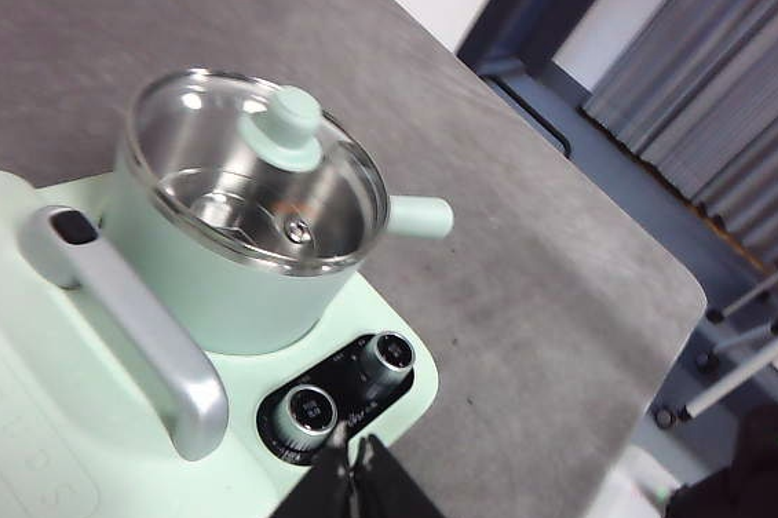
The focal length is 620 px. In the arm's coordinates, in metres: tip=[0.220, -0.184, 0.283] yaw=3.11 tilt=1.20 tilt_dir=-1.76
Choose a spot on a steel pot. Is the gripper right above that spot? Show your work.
Steel pot: at (254, 261)
Where the gripper would land: below the image
Gap right in the image ≈ -0.013 m
Gap up in the image ≈ 0.174 m
Image right, in the arm's axes = (cos(yaw), sin(yaw)) = (cos(3.11), sin(3.11)) = (-1.000, 0.032)
Image up, in the arm's axes = (-sin(yaw), cos(yaw)) = (-0.032, -1.000)
Move = gap right × image right + gap up × image up = -0.013 × (-1.000, 0.032) + 0.174 × (-0.032, -1.000) = (0.007, -0.174) m
Goal = tip + move = (0.220, -0.184) + (0.007, -0.174) = (0.227, -0.358) m
Length of the move = √(0.007² + (-0.174)²) = 0.174 m
Lined up (within 0.02 m)? 0.174 ≥ 0.02, so no
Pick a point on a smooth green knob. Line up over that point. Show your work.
Smooth green knob: at (278, 132)
Where the gripper would land: below the image
Gap right in the image ≈ -0.017 m
Gap up in the image ≈ 0.236 m
Image right, in the arm's axes = (cos(yaw), sin(yaw)) = (cos(3.11), sin(3.11)) = (-1.000, 0.032)
Image up, in the arm's axes = (-sin(yaw), cos(yaw)) = (-0.032, -1.000)
Move = gap right × image right + gap up × image up = -0.017 × (-1.000, 0.032) + 0.236 × (-0.032, -1.000) = (0.009, -0.237) m
Goal = tip + move = (0.220, -0.184) + (0.009, -0.237) = (0.229, -0.421) m
Length of the move = √(0.009² + (-0.237)²) = 0.237 m
Lined up to begin with (within 0.02 m)? 0.237 ≥ 0.02, so no
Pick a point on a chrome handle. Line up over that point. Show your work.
Chrome handle: at (61, 243)
Where the gripper would land: below the image
Gap right in the image ≈ -0.099 m
Gap up in the image ≈ 0.159 m
Image right, in the arm's axes = (cos(yaw), sin(yaw)) = (cos(3.11), sin(3.11)) = (-1.000, 0.032)
Image up, in the arm's axes = (-sin(yaw), cos(yaw)) = (-0.032, -1.000)
Move = gap right × image right + gap up × image up = -0.099 × (-1.000, 0.032) + 0.159 × (-0.032, -1.000) = (0.094, -0.162) m
Goal = tip + move = (0.220, -0.184) + (0.094, -0.162) = (0.314, -0.346) m
Length of the move = √(0.094² + (-0.162)²) = 0.187 m
Lined up to begin with (within 0.02 m)? 0.187 ≥ 0.02, so no
